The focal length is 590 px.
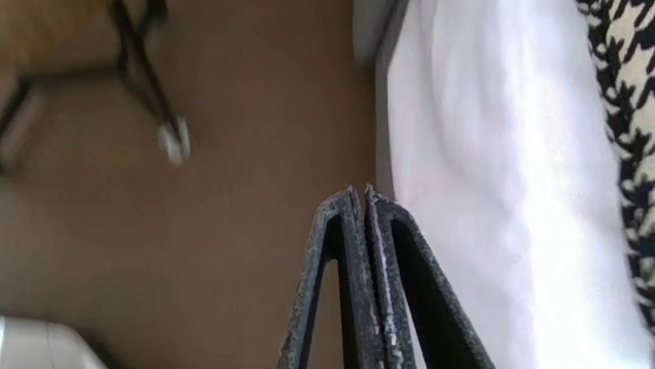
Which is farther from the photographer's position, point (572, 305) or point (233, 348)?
point (233, 348)

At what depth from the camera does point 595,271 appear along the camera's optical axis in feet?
1.15

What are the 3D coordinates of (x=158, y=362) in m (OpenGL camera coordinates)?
(-0.257, -0.272, -0.867)

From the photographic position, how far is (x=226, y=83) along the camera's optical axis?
39.06 inches

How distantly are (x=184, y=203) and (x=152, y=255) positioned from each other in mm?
97

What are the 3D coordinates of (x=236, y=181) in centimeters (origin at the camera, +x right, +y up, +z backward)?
(-14.6, 0.3, -94.1)

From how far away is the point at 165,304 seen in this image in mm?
887

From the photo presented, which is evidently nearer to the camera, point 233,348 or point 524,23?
point 524,23

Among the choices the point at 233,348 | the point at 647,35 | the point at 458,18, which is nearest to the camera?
the point at 647,35

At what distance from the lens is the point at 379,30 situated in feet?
2.69

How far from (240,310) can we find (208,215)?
158mm

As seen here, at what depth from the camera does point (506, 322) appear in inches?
14.79

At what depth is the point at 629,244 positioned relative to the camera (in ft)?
1.10

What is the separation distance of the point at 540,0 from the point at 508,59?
0.04 metres

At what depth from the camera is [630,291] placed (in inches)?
13.47

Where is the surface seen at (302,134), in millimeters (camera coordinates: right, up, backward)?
(-42, 79, -973)

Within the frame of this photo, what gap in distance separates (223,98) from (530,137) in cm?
68.6

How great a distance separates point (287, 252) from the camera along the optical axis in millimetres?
912

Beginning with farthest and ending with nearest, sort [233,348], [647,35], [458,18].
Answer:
[233,348], [458,18], [647,35]

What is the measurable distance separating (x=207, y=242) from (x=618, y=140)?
67.9cm

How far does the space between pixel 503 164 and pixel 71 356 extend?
0.50 metres

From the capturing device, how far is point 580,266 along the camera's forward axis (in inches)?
13.84
